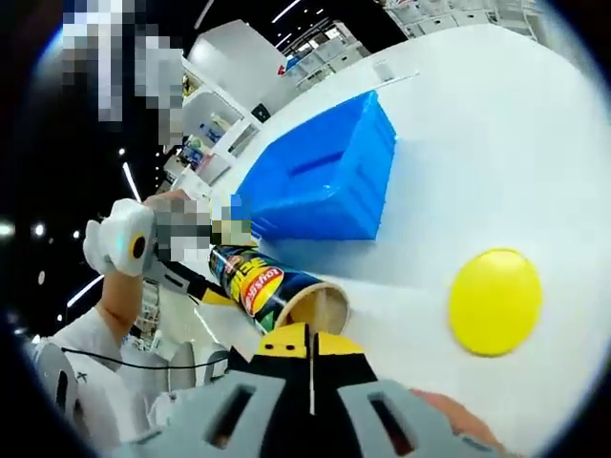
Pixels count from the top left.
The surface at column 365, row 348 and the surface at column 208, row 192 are 1231 mm apart.
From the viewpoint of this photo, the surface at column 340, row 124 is 244 mm away.
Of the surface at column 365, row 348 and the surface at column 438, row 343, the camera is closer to the surface at column 438, row 343.
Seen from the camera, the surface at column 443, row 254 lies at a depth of 129 mm.
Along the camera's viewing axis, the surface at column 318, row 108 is 575 mm out.
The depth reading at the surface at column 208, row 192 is 1096 mm.
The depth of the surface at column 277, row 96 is 2368 mm.
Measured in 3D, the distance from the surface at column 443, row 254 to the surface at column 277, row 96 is 3011 mm.
